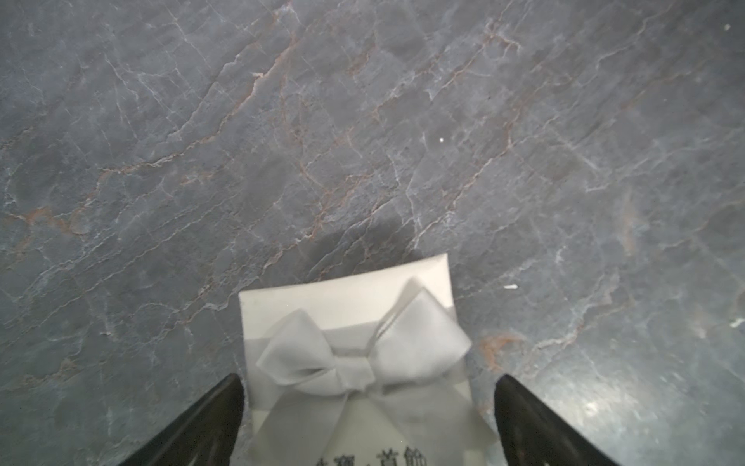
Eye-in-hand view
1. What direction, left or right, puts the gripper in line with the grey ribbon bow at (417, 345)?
right
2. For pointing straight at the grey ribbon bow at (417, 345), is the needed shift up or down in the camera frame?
up
